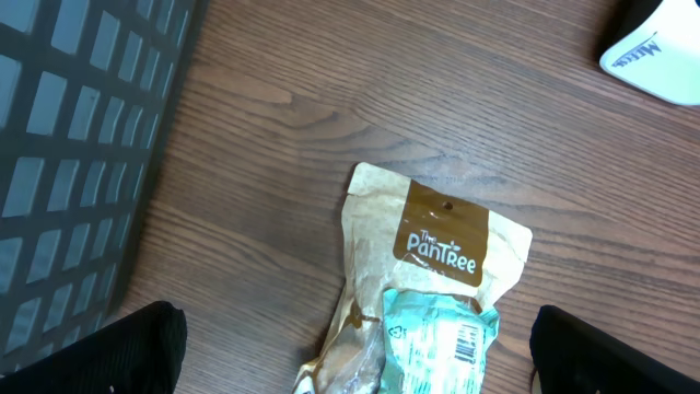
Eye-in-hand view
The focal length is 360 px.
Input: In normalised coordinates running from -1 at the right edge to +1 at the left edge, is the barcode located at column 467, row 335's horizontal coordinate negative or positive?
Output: Negative
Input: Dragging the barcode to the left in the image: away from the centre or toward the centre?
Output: Toward the centre
